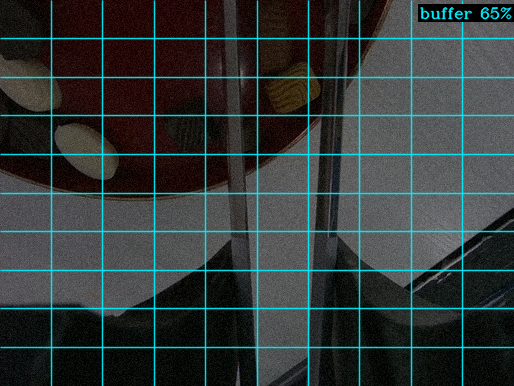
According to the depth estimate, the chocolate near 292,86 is 18.1 cm from the camera.
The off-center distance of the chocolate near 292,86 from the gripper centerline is 0.3 cm to the right.
